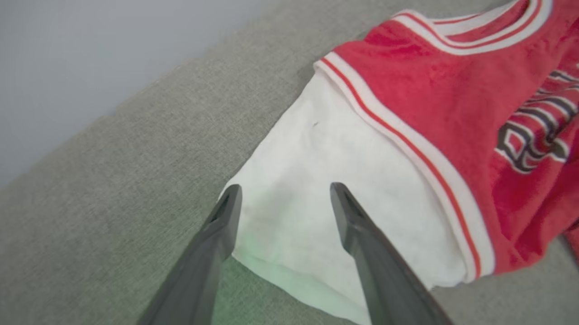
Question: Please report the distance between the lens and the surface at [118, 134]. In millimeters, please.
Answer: Around 148 millimeters

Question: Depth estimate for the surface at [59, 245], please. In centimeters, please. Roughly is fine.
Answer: Around 12 centimeters

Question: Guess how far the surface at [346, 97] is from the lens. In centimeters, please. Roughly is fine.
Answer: Around 16 centimeters

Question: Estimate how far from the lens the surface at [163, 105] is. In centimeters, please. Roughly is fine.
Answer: Around 16 centimeters

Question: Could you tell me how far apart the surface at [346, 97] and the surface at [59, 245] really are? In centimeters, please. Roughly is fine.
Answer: Around 20 centimeters

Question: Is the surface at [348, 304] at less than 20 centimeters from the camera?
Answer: Yes

